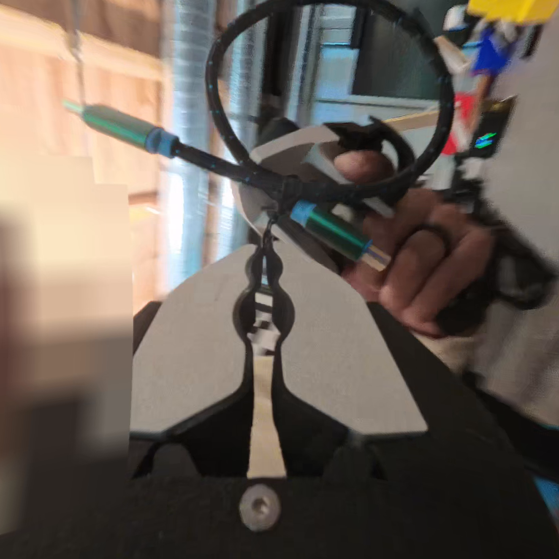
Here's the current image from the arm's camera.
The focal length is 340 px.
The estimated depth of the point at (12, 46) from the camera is 213.4 cm.
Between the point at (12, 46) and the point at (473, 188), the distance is 288.6 cm.
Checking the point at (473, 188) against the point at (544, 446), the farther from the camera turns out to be the point at (473, 188).
